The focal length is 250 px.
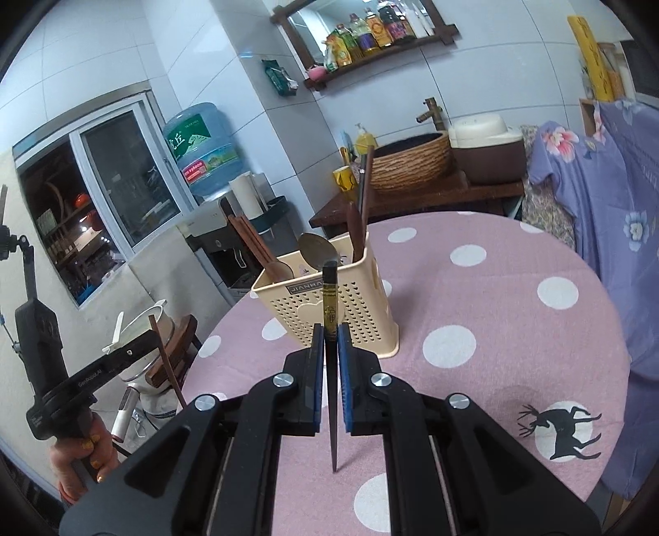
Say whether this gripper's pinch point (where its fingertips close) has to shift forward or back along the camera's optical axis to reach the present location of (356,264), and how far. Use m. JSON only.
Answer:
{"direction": "forward", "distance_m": 0.114}

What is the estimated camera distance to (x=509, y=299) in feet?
0.970

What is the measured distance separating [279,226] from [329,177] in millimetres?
332

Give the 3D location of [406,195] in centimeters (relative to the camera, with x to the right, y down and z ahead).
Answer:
(25.2, -23.4, 78.8)

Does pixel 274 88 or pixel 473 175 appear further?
pixel 274 88

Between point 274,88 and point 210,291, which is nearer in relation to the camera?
point 274,88

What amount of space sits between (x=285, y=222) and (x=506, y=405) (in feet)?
3.558

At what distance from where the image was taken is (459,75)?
2.424ft

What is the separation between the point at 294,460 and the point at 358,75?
1.339 meters

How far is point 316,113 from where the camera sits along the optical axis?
1.108 metres

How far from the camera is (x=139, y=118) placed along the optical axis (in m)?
0.816

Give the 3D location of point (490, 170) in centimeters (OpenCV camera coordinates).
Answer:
(44.4, -26.7, 56.2)

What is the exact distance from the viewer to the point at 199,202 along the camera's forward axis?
1133mm

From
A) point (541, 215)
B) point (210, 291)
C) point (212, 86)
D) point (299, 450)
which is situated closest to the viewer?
point (299, 450)

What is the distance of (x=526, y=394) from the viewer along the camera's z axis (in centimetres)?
18.1

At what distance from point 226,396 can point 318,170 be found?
98.0 cm

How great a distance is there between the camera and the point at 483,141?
517 millimetres

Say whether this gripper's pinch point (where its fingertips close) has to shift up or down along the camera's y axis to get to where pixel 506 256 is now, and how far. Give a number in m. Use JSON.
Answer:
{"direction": "up", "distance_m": 0.054}

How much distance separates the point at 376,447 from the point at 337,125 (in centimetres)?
130.6

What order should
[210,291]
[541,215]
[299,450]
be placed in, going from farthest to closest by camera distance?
1. [210,291]
2. [541,215]
3. [299,450]

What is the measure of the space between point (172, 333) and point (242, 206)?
517mm

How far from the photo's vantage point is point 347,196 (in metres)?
1.068

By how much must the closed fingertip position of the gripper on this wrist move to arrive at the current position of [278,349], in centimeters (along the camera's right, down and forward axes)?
(-9.1, 10.8, 29.4)

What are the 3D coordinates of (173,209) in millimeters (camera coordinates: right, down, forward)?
(-769, -282, 1051)

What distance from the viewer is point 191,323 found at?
0.646 m

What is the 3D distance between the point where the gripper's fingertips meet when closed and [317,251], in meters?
0.177
